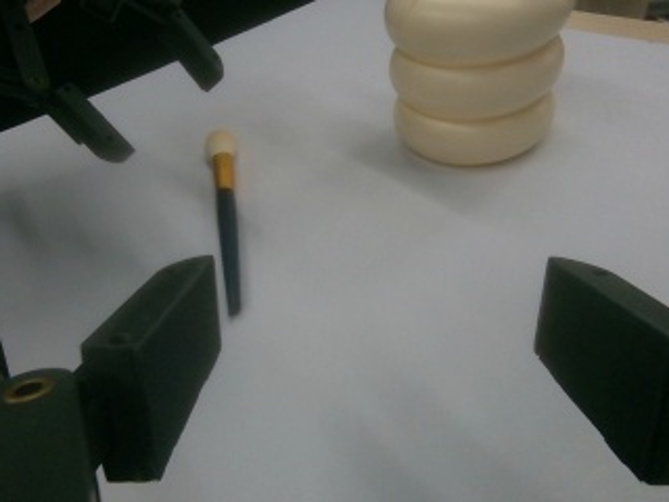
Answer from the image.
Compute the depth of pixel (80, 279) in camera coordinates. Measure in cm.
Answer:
27.1 centimeters
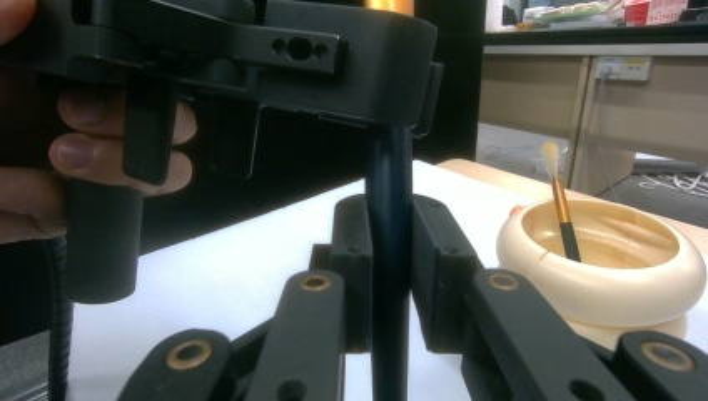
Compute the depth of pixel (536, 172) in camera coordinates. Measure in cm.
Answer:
190.0 centimeters
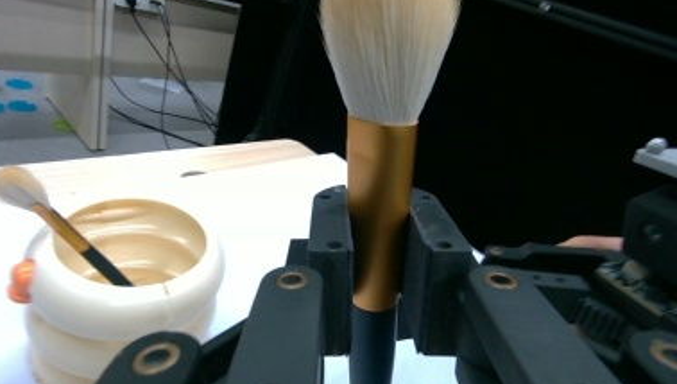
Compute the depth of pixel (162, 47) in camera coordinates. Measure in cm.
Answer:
151.8 centimeters
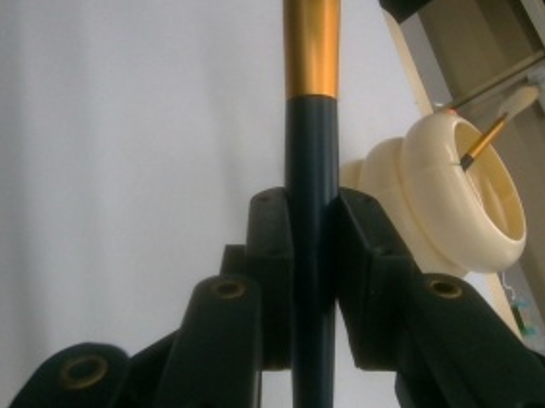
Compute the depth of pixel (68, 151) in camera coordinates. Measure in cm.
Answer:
18.6 centimeters
